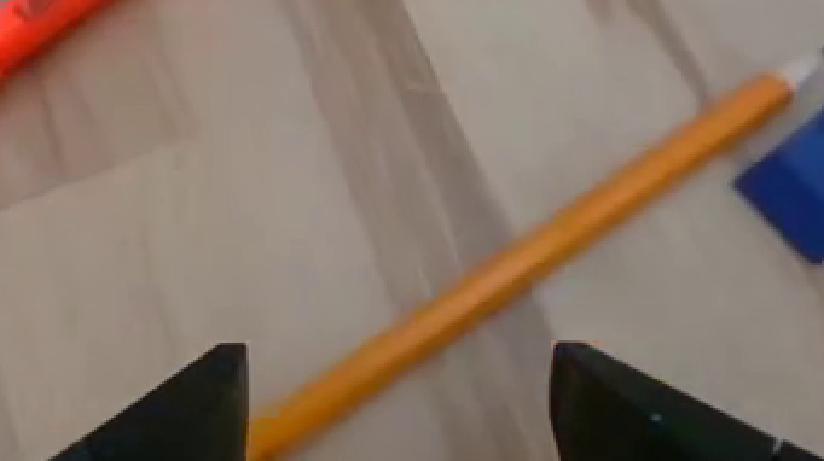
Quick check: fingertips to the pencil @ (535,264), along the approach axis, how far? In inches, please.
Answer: around 1.2 in
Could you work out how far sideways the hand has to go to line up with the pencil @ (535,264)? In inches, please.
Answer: right by 1.1 in
